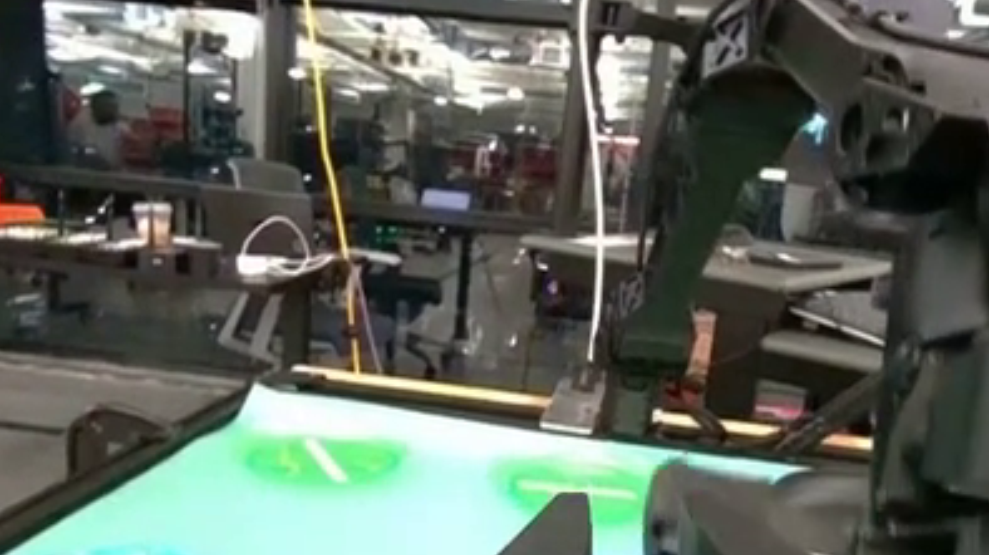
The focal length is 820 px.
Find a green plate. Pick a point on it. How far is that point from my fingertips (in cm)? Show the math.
Where the fingertips would meet: pixel (629, 524), depth ≈ 11.0 cm
Green plate: pixel (332, 463), depth ≈ 66.2 cm
Forward = object depth - fingertip depth = 66.2 - 11.0 = 55.2 cm
Right of the fingertips ≈ -19.0 cm
Down from the fingertips ≈ 4.7 cm
Total distance = √(forward² + right² + down²) = √(55.2² + (-19.0)² + 4.7²) = 58.6 cm
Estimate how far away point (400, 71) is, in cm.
335.1
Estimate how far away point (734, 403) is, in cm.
115.3
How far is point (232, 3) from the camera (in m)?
3.09
